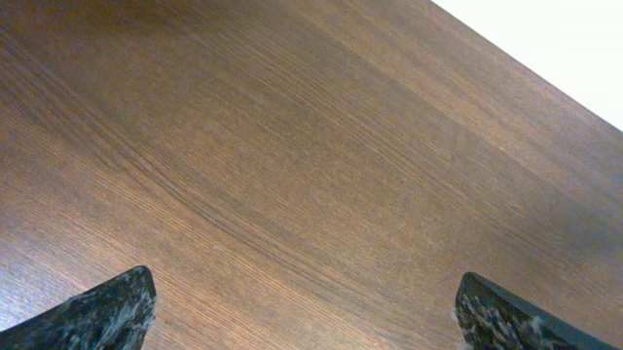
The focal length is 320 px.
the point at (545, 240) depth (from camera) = 15.6 in
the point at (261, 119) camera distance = 14.0 in
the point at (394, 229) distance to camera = 14.1 in
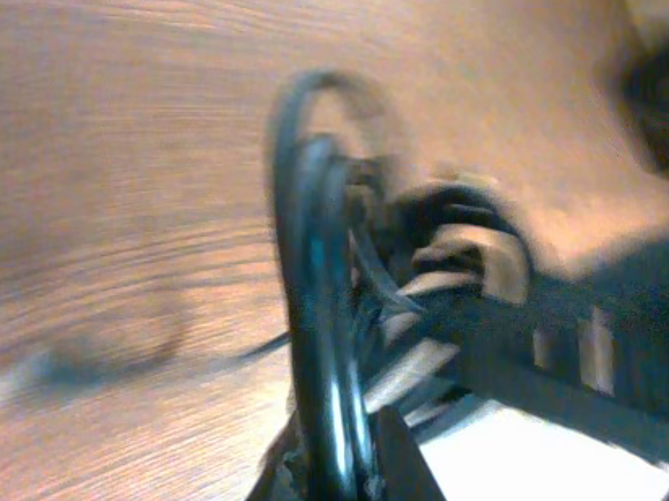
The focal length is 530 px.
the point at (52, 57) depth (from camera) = 10.9 in
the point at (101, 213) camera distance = 10.7 in
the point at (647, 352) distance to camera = 4.9 in
